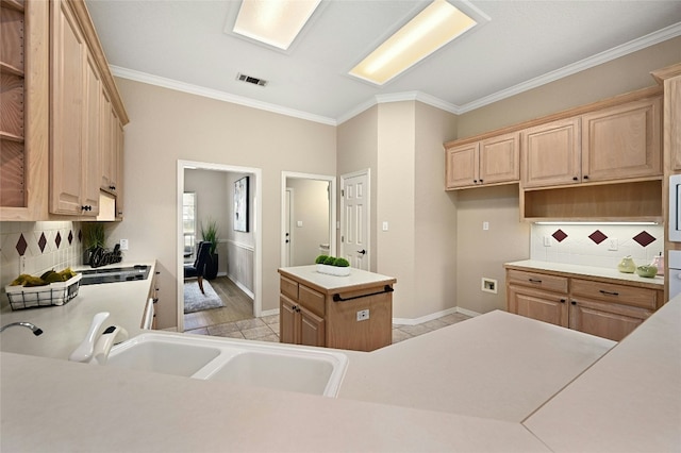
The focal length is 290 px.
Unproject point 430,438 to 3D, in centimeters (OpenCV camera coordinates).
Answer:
(9, 22, 31)

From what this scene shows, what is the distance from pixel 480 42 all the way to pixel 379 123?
1450 millimetres

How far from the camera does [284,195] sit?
165 inches

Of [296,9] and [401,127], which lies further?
[401,127]

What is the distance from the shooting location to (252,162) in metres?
3.93

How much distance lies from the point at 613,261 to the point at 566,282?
0.64m

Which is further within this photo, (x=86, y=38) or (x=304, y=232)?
(x=304, y=232)

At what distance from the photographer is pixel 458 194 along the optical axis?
4172mm

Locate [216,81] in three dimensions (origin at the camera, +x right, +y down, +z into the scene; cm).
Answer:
(-144, -169, 340)

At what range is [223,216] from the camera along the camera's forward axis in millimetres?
6898

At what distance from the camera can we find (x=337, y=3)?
2.21 meters

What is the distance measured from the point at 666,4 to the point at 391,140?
8.14 ft

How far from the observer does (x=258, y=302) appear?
3945 millimetres

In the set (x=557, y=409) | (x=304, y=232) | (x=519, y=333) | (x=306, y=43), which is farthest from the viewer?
(x=304, y=232)

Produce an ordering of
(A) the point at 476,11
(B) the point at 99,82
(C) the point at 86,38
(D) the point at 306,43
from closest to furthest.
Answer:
1. (C) the point at 86,38
2. (B) the point at 99,82
3. (A) the point at 476,11
4. (D) the point at 306,43

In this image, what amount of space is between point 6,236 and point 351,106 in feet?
12.0

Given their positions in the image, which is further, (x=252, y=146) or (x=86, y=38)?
(x=252, y=146)

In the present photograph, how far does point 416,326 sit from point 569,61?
3.32 m

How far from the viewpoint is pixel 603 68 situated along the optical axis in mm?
2857

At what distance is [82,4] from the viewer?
1.39 metres

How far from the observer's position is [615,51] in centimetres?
275

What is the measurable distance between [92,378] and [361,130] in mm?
4126

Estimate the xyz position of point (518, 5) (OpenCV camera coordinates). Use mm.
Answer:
(1347, -1669, 2217)
